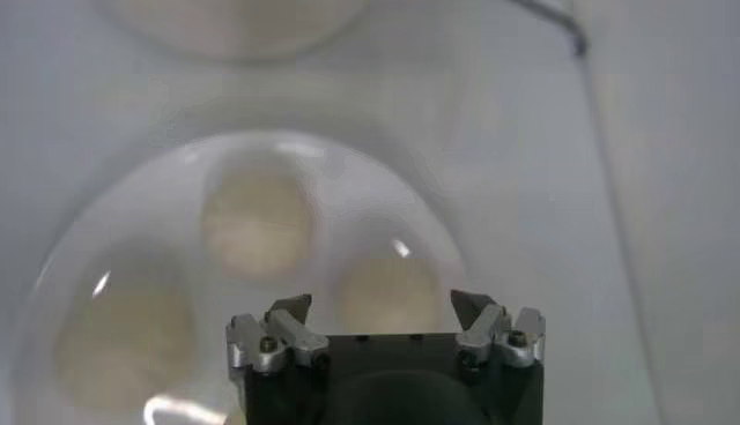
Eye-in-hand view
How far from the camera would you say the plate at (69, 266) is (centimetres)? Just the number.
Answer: 25.9
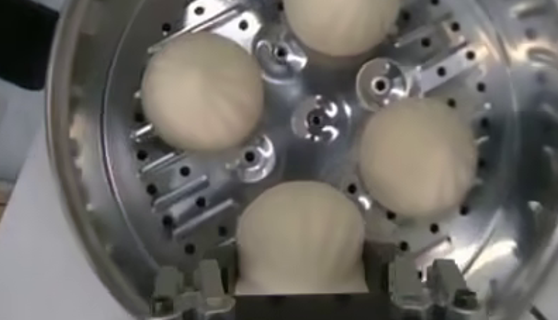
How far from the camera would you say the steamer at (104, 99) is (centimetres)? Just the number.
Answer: 30.1
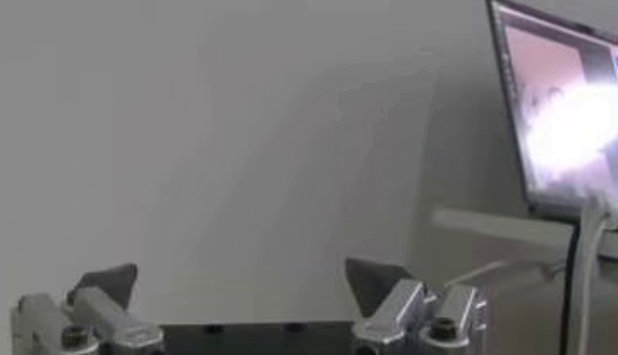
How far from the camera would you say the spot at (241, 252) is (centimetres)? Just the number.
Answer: 61.2
